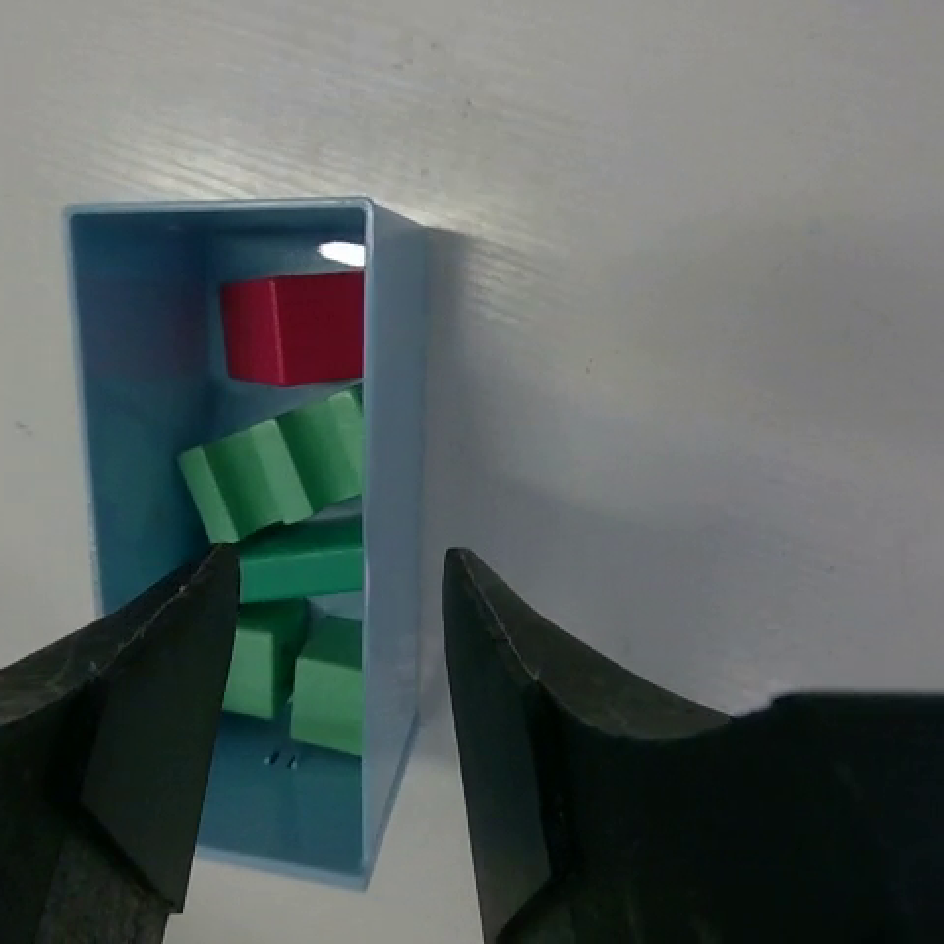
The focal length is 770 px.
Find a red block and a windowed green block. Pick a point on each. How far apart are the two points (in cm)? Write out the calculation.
Red block: pixel (292, 325), depth ~ 21.1 cm
Windowed green block: pixel (268, 630), depth ~ 24.0 cm
Offset across the image ~ 9.0 cm
Depth offset = 24.0 - 21.1 = 2.9 cm
Straight-line distance = sqrt(offset across the image**2 + depth offset**2) = sqrt(9.0**2 + 2.9**2) = 9.5 cm
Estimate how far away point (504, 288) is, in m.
0.228
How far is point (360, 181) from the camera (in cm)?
23.2
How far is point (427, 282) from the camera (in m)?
0.233
